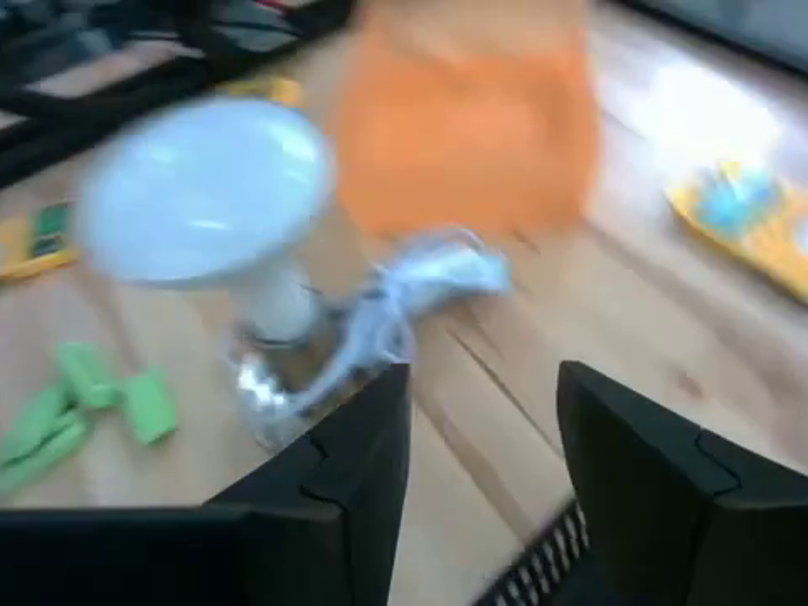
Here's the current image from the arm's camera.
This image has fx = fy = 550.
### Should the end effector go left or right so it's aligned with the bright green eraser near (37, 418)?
left

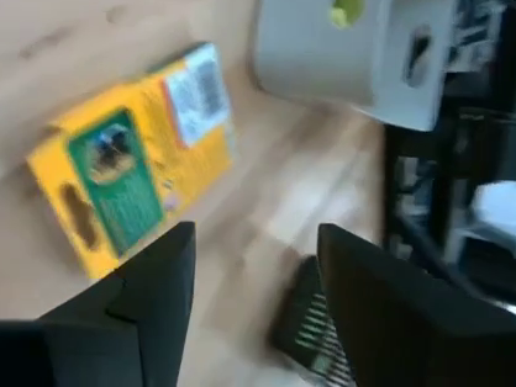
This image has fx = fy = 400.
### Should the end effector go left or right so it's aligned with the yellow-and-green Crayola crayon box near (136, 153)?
left

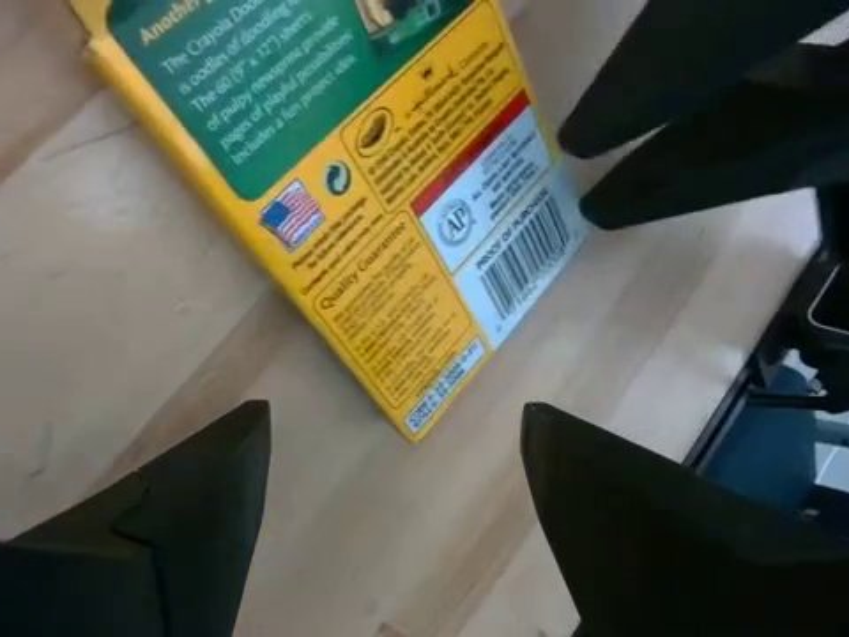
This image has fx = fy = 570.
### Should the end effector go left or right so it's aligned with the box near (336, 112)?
left

